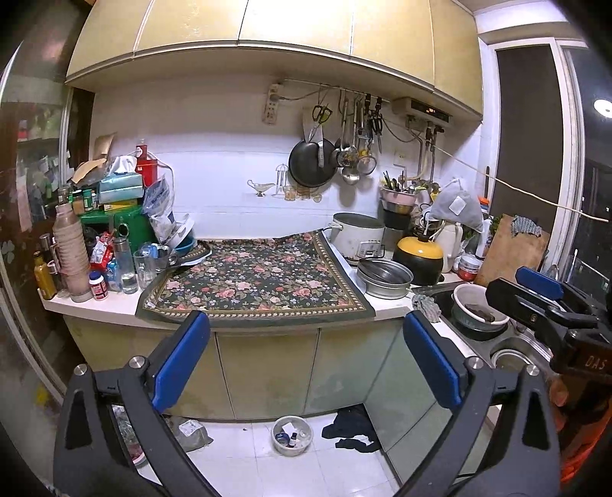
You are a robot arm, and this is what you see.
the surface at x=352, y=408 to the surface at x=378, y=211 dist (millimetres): 1062
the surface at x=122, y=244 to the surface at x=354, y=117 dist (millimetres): 1012
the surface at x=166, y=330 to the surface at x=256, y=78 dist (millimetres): 1017
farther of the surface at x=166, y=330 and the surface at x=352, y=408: surface at x=352, y=408
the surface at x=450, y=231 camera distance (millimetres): 914
